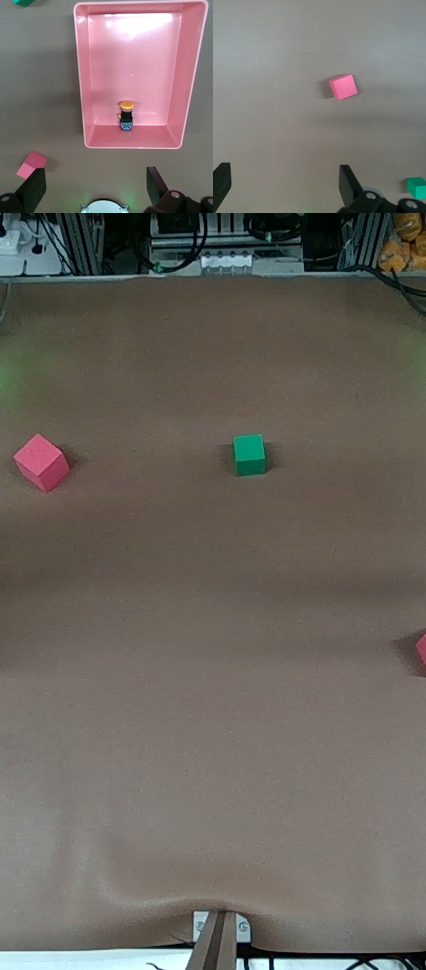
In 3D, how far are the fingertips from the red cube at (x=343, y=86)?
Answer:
Looks like 16.5 inches.
